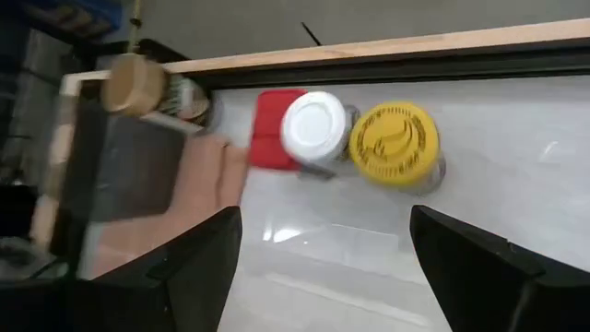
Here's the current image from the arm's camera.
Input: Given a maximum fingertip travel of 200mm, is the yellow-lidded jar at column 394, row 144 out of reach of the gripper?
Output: No.
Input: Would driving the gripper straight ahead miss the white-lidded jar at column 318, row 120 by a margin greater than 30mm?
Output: No.
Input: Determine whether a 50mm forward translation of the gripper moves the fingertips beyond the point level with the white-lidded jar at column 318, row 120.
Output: No.
